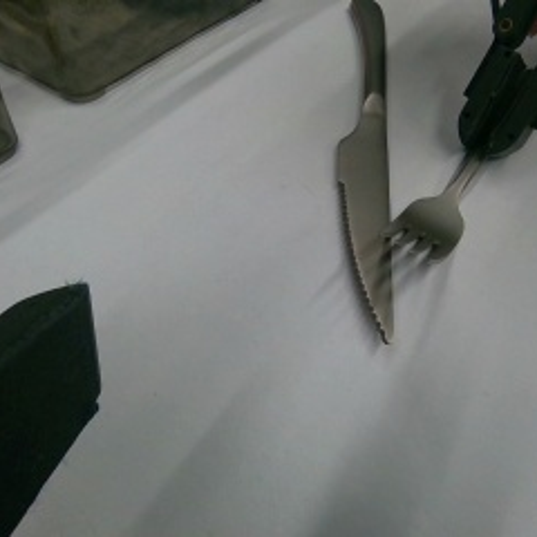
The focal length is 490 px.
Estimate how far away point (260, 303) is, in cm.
16.0
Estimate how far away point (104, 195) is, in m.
0.180
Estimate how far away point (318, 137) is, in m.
0.215
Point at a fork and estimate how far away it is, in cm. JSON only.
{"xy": [428, 227], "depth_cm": 18.4}
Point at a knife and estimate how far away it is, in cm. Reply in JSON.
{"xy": [361, 162], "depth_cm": 20.2}
